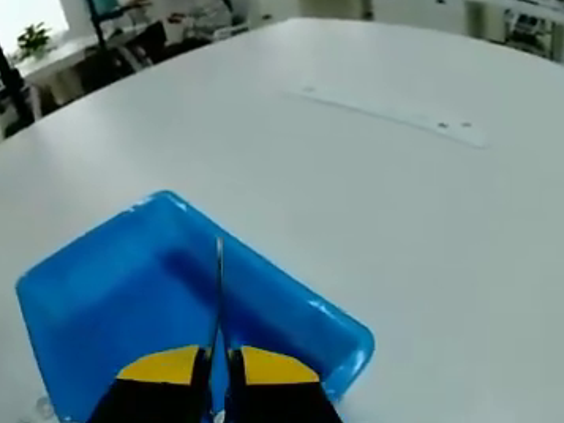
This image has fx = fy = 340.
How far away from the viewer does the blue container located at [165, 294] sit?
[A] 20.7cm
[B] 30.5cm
A
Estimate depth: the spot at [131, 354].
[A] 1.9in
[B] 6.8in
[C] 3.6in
B
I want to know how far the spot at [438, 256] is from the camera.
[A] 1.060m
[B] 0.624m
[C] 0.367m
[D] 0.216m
D
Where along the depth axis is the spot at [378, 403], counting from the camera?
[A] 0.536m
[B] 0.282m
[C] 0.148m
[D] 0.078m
C
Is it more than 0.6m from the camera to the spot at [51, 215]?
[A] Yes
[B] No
B
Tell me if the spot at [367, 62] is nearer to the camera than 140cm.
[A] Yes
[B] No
A
